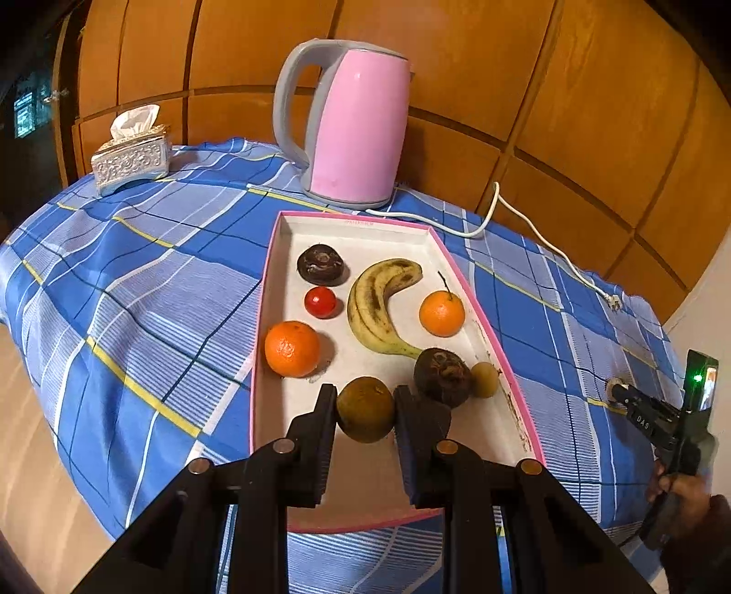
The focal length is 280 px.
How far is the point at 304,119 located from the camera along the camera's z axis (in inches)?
18.09

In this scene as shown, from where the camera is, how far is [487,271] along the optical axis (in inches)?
13.81

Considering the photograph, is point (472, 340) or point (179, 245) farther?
point (179, 245)

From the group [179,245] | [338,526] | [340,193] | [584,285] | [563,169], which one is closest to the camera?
[338,526]

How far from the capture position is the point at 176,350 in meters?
0.18

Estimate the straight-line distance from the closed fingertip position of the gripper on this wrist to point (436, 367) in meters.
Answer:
0.08

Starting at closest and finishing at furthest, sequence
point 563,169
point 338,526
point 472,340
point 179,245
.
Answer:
point 338,526 → point 472,340 → point 179,245 → point 563,169

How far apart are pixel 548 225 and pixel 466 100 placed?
0.31 m

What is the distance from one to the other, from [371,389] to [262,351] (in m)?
0.10

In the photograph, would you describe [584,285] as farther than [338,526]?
Yes

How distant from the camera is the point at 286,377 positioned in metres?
0.18

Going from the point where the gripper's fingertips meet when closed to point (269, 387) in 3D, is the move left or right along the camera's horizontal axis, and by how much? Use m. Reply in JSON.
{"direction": "left", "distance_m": 0.062}

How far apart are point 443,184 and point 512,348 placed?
1.243 feet

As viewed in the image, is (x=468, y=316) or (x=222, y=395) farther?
(x=468, y=316)

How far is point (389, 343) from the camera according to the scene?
213 mm

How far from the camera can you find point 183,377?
6.66 inches

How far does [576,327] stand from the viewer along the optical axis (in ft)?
1.09

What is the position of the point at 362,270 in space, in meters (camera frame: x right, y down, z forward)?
(0.000, -0.050, 0.289)

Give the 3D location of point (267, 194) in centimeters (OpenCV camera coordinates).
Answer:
(-14.0, -18.0, 36.4)

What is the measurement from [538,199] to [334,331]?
1.680 feet

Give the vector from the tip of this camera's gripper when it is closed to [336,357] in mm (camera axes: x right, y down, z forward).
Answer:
(-20, -5, 81)

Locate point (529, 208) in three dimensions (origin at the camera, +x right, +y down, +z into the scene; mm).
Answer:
(344, -227, 475)

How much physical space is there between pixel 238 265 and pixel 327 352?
13.7cm

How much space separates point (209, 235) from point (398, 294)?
232 millimetres

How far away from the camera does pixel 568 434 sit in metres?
0.20

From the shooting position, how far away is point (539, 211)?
47.0 centimetres

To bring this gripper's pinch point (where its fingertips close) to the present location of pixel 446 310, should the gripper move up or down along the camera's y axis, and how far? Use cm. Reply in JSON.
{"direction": "up", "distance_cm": 4.1}
